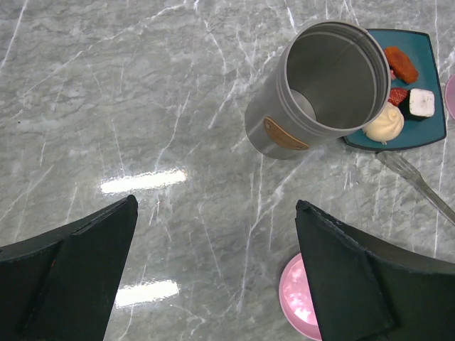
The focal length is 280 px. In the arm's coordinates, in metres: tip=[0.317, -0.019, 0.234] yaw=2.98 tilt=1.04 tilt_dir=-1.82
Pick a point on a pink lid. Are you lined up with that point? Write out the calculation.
Pink lid: at (296, 301)
Where the gripper would land if it went straight down: (196, 211)
Error right in the image ≈ 0.133 m
Error up in the image ≈ -0.115 m
Image right, in the arm's axes = (cos(yaw), sin(yaw)) = (cos(2.98), sin(2.98)) = (-0.987, 0.161)
Image up, in the arm's axes = (-sin(yaw), cos(yaw)) = (-0.161, -0.987)
Move = error right * image right + error up * image up = 0.133 * (-0.987, 0.161) + (-0.115) * (-0.161, -0.987) = (-0.113, 0.135) m
New position = tip + move = (0.317, -0.019) + (-0.113, 0.135) = (0.204, 0.116) m
Distance to move = sqrt((-0.113)^2 + 0.135^2) = 0.176 m
Lined up (within 0.02 m)? 0.176 >= 0.02, so no
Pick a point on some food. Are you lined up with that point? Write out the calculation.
Food: at (405, 71)
Where the gripper would land if it went straight down: (196, 211)
Error right in the image ≈ 0.303 m
Error up in the image ≈ 0.212 m
Image right, in the arm's axes = (cos(yaw), sin(yaw)) = (cos(2.98), sin(2.98)) = (-0.987, 0.161)
Image up, in the arm's axes = (-sin(yaw), cos(yaw)) = (-0.161, -0.987)
Move = error right * image right + error up * image up = 0.303 * (-0.987, 0.161) + 0.212 * (-0.161, -0.987) = (-0.333, -0.160) m
New position = tip + move = (0.317, -0.019) + (-0.333, -0.160) = (-0.016, -0.179) m
Distance to move = sqrt((-0.333)^2 + (-0.160)^2) = 0.369 m
Lined up (within 0.02 m)? 0.369 >= 0.02, so no
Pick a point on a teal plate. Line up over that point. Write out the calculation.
Teal plate: at (417, 134)
Where the gripper would land if it went straight down: (196, 211)
Error right in the image ≈ 0.325 m
Error up in the image ≈ 0.120 m
Image right, in the arm's axes = (cos(yaw), sin(yaw)) = (cos(2.98), sin(2.98)) = (-0.987, 0.161)
Image up, in the arm's axes = (-sin(yaw), cos(yaw)) = (-0.161, -0.987)
Move = error right * image right + error up * image up = 0.325 * (-0.987, 0.161) + 0.120 * (-0.161, -0.987) = (-0.340, -0.066) m
New position = tip + move = (0.317, -0.019) + (-0.340, -0.066) = (-0.023, -0.085) m
Distance to move = sqrt((-0.340)^2 + (-0.066)^2) = 0.346 m
Lined up already (within 0.02 m)? 0.346 >= 0.02, so no
